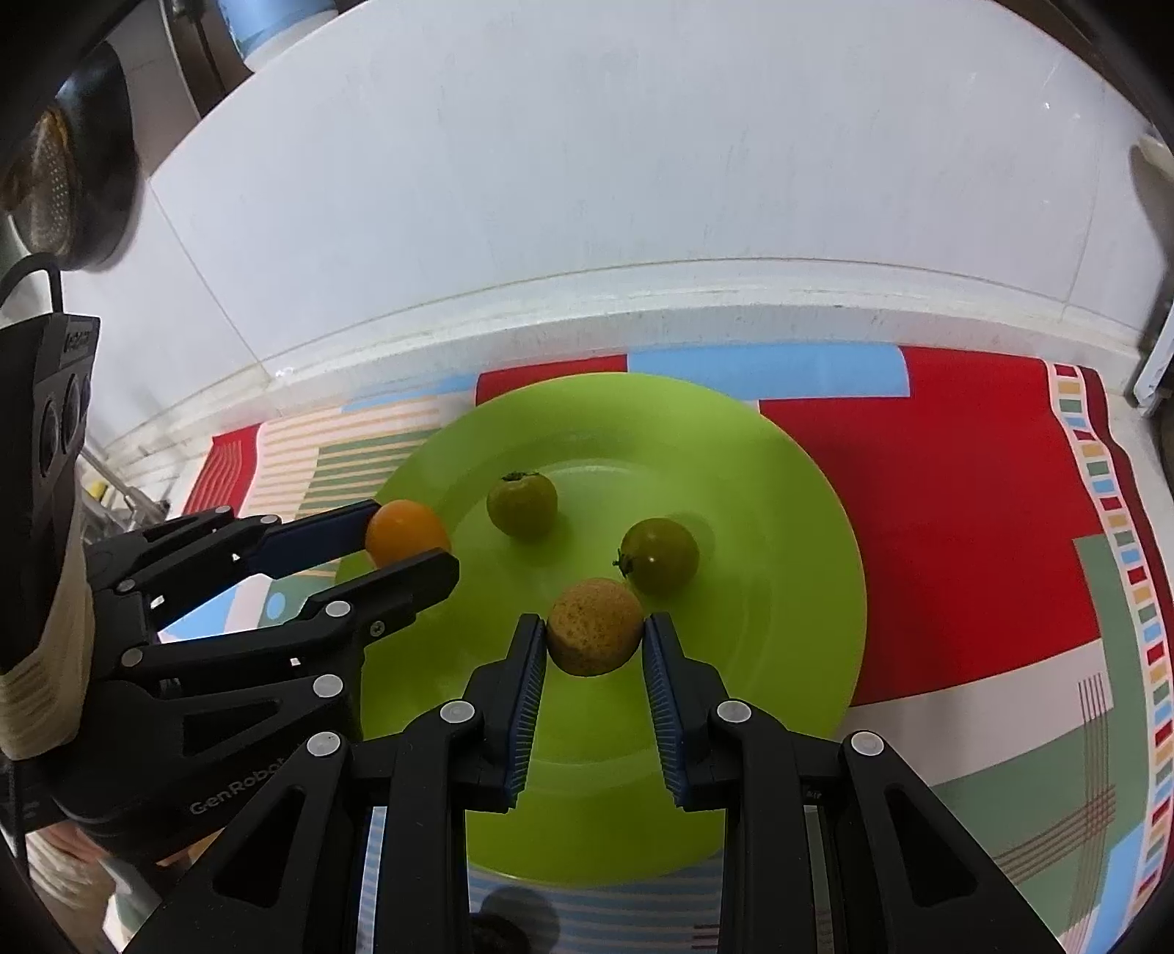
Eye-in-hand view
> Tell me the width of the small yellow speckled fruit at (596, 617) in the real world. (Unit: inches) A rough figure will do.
1in
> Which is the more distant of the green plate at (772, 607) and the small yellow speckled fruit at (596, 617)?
The green plate, by depth.
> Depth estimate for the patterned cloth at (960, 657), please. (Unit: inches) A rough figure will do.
About 5in from the camera.
